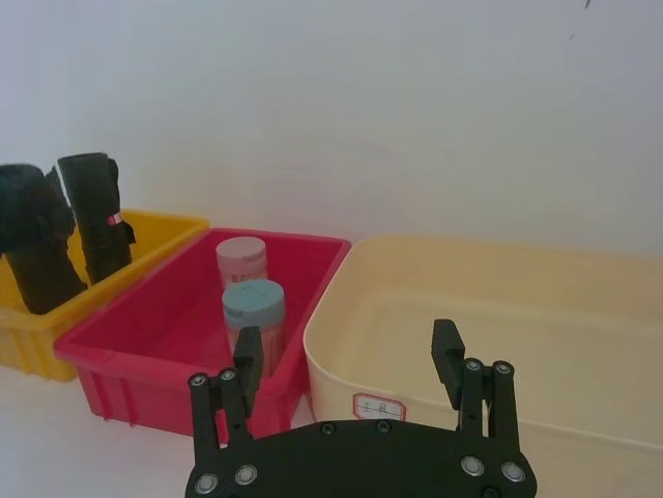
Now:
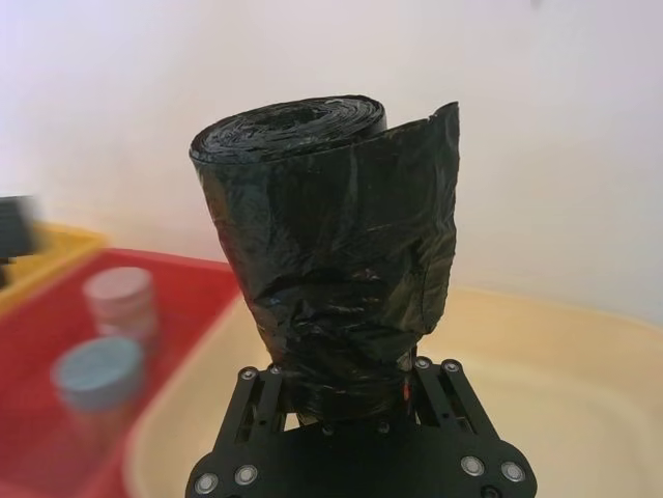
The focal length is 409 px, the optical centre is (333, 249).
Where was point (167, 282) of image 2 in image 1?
[267, 254]
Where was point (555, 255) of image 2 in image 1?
[609, 211]
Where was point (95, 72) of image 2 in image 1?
[198, 81]
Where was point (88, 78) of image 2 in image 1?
[191, 86]
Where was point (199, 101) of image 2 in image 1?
[290, 99]
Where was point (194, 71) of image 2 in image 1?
[287, 74]
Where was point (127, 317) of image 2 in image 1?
[251, 274]
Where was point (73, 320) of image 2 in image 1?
[193, 285]
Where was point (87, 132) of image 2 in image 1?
[185, 133]
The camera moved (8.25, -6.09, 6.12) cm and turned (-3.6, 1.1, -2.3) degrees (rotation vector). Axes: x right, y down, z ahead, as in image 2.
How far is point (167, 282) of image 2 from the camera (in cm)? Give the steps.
Match in image 1: (267, 254)
Lens distortion: small
Corrected for the turn = (267, 254) rotated by (3.6, -1.1, 2.3) degrees = (259, 225)
Parallax in x = 259 − 167 = 92 px
Pixels from centre = 259 − 333 = -74 px
Depth = (focal length × move right − pixels from centre × move ahead) / parallax = (409 × 8.25 − (-74) × 6.12) / 92 = (3374.25 − (-452.88)) / 92 = 3827.13 / 92 = 41.6 cm
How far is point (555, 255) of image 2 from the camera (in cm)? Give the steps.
Match in image 1: (609, 211)
Lens distortion: small
Corrected for the turn = (609, 211) rotated by (3.6, -1.1, 2.3) degrees = (601, 196)
Parallax in y = 196 − 255 = -59 px
Pixels from centre = 196 − 249 = -53 px
Depth = (focal length × move down − pixels from centre × move ahead) / parallax = (409 × (-6.09) − (-53) × 6.12) / (-59) = (-2490.81 − (-324.36)) / (-59) = -2166.45 / (-59) = 36.7 cm
